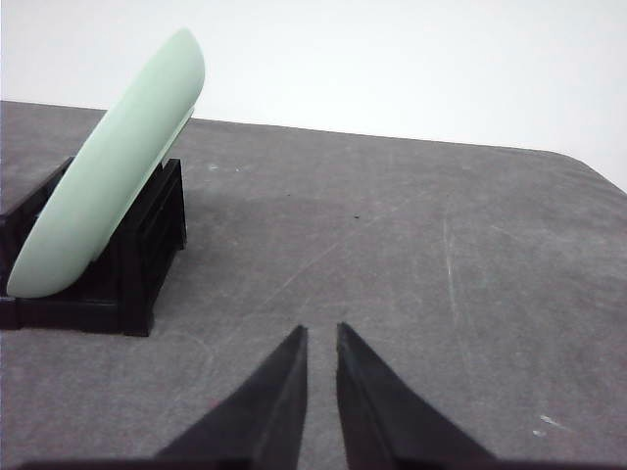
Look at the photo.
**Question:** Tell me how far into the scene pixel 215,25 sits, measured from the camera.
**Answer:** About 63.5 centimeters from the camera.

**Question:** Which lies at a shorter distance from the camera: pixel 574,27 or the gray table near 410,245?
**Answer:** The gray table near 410,245 is nearer the lens.

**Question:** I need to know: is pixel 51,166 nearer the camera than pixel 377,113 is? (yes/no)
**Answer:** yes

